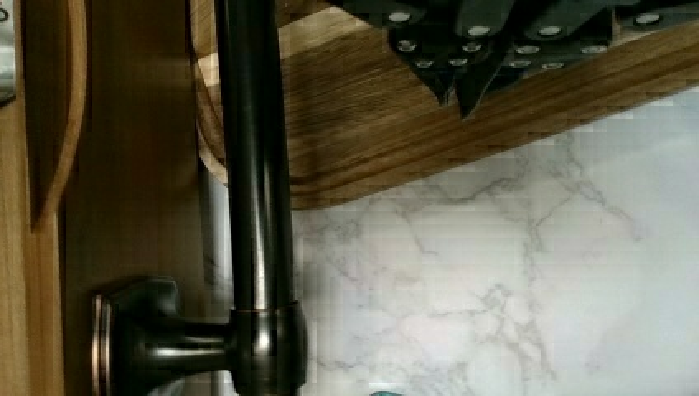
Which is nearest the camera out of the spot at pixel [35, 202] and the spot at pixel [607, 93]? Reply in plain English. The spot at pixel [35, 202] and the spot at pixel [607, 93] differ in depth, and the closer of them is the spot at pixel [35, 202].
Which is nearest the camera out of the spot at pixel [383, 183] and the spot at pixel [271, 104]? Reply in plain English. The spot at pixel [383, 183] and the spot at pixel [271, 104] differ in depth, and the closer of them is the spot at pixel [271, 104].
Let me know the depth of the spot at pixel [440, 193]. Reply in plain English. Measured from the camera, the spot at pixel [440, 193] is 248mm away.
How far away from the viewer does the spot at pixel [635, 355] sit? Reply in plain English. The estimated depth of the spot at pixel [635, 355] from the camera is 232mm.
